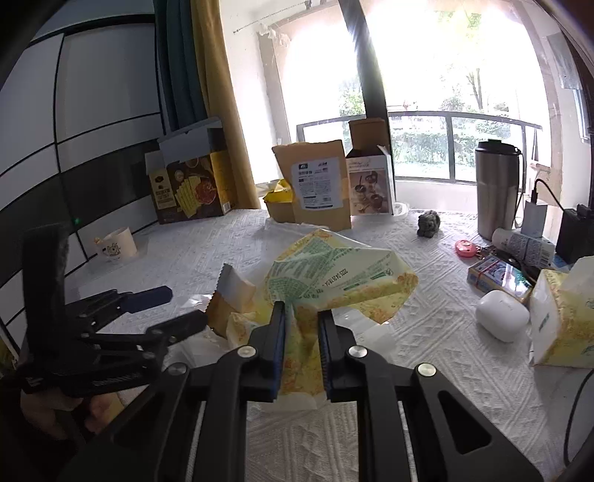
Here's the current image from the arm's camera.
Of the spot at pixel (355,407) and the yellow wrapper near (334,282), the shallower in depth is the yellow wrapper near (334,282).
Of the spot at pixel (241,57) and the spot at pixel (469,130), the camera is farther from the spot at pixel (241,57).
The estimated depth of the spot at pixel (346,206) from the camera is 17.2 inches.
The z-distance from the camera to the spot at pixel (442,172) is 68.6 inches.
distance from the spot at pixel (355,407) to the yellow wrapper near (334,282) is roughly 4.3 inches
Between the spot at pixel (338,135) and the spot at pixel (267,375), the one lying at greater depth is the spot at pixel (338,135).
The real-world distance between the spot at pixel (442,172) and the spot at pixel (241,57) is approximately 90.6 inches.
